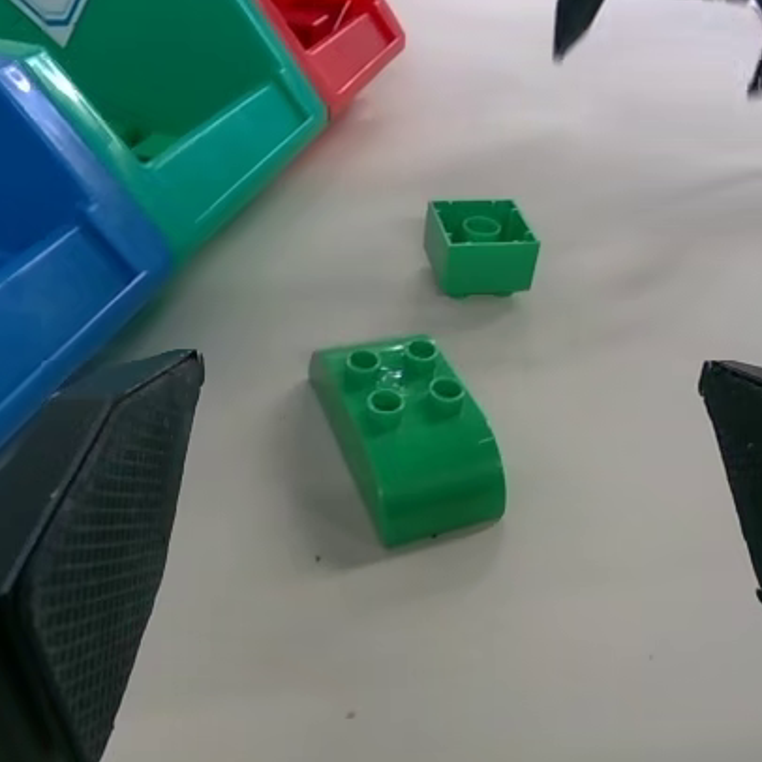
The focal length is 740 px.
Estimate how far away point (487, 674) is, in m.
0.14
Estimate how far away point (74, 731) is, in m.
0.06
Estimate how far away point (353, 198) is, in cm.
27.8
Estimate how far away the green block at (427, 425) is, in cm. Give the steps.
Physical size ~ 3.2 cm
Edge pixels: (346, 462), (476, 404)
Size in pixels = sqrt((476 - 346)**2 + (462 - 404)**2) = 142 px
Depth = focal length * physical size / size in pixels = 740 * 3.2 / 142 = 16.7 cm
